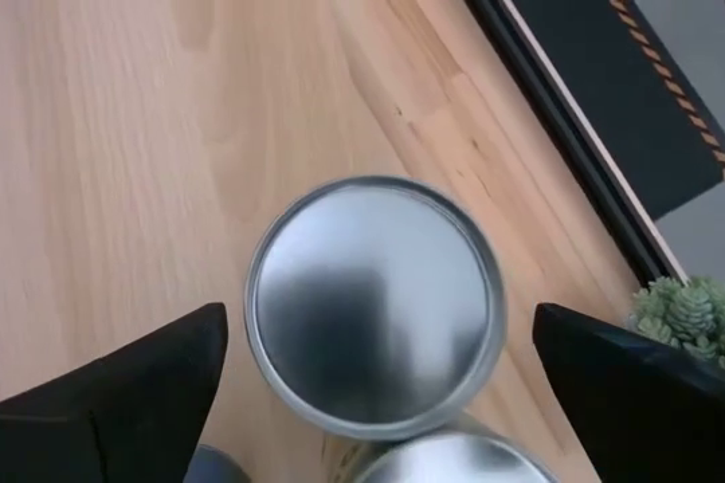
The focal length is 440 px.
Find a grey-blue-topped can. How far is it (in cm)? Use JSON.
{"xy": [373, 290], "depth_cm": 11.6}
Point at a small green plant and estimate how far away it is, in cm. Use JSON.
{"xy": [714, 319], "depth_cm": 26.0}
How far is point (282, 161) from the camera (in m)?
0.216
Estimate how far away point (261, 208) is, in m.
0.212
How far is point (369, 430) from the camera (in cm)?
10.9
